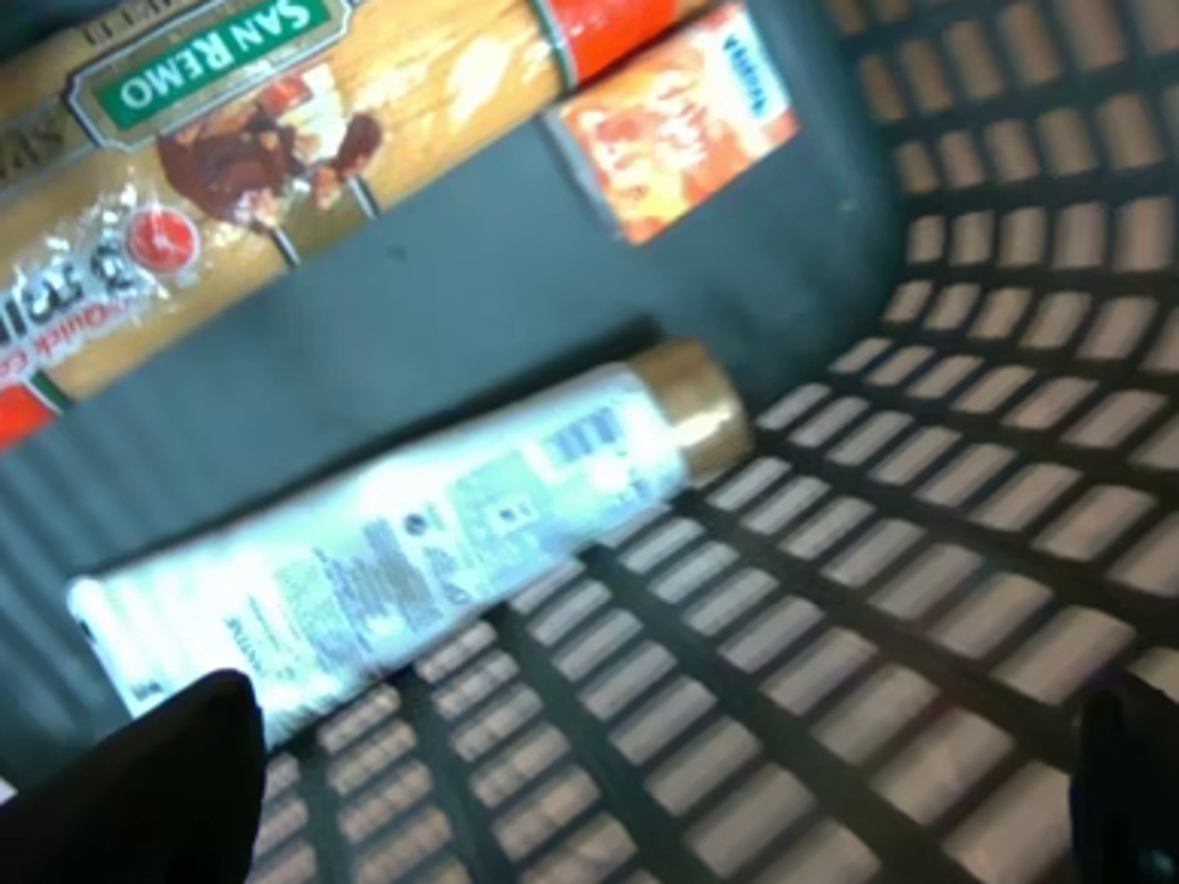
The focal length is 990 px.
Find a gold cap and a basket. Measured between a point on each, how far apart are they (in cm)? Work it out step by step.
Gold cap: at (682, 372), depth ≈ 32.9 cm
Basket: at (1147, 299), depth ≈ 28.7 cm
Gap across the image ≈ 13.6 cm
Depth gap = 32.9 - 28.7 = 4.2 cm
Straight-line distance = √(gap across the image² + depth gap²) = √(13.6² + 4.2²) = 14.2 cm
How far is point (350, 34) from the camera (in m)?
0.285
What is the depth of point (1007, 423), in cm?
28.8
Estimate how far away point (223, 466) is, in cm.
31.4
